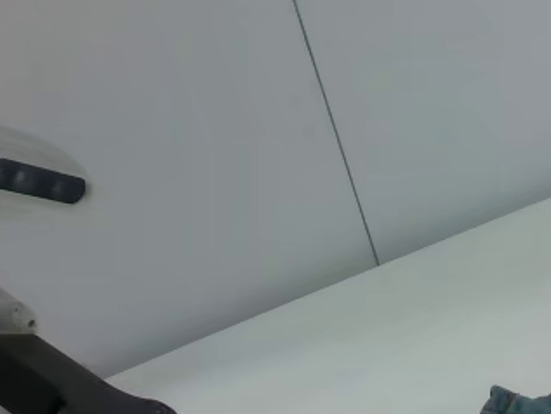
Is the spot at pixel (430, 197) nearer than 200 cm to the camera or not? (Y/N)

Y.

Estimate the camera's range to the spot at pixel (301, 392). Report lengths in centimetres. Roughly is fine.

70 cm.

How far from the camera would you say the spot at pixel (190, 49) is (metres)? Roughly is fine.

0.86 m.

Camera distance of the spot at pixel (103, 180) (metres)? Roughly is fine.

0.87 m.

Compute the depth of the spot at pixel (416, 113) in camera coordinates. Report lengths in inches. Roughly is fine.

36 in.

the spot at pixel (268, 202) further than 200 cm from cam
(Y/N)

N.

